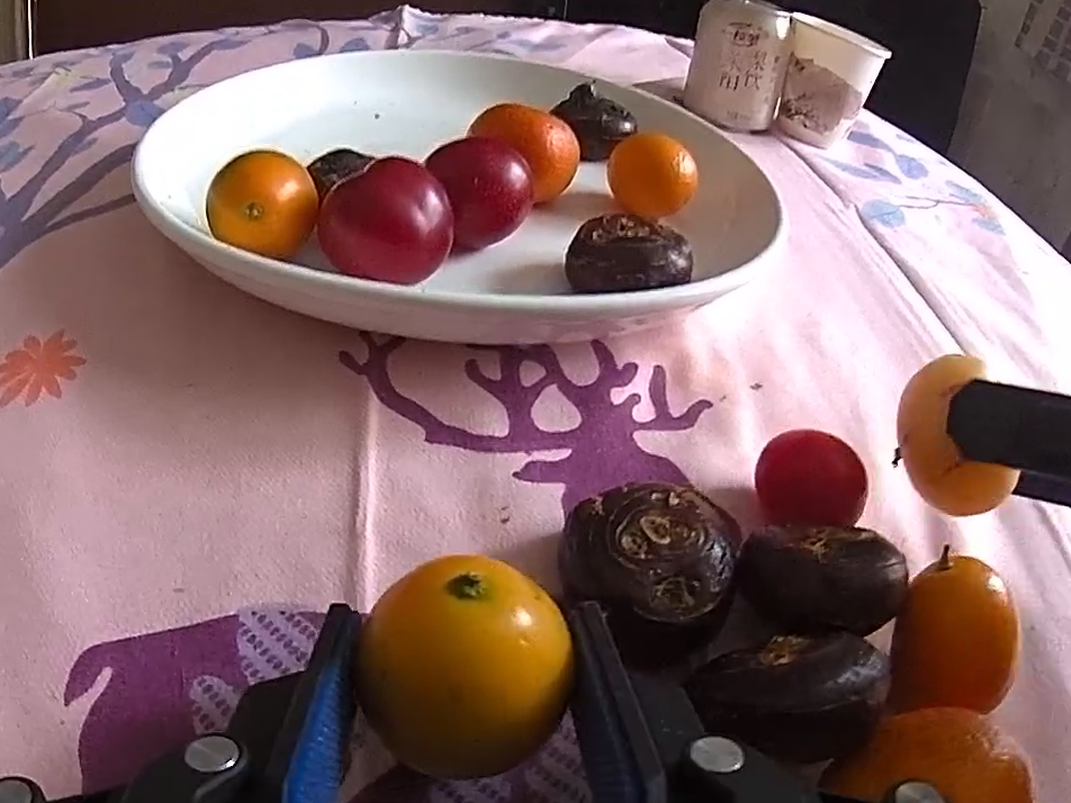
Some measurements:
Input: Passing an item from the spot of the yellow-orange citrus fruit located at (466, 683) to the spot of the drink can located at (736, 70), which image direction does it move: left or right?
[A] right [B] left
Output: [A] right
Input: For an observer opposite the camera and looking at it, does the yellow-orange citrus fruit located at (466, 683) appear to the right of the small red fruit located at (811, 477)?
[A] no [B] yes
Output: [B] yes
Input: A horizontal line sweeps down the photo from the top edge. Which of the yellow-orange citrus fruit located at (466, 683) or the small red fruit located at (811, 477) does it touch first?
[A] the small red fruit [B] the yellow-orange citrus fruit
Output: [A] the small red fruit
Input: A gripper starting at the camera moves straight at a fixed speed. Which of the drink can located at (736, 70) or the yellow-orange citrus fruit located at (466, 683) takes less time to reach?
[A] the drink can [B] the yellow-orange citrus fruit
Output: [B] the yellow-orange citrus fruit
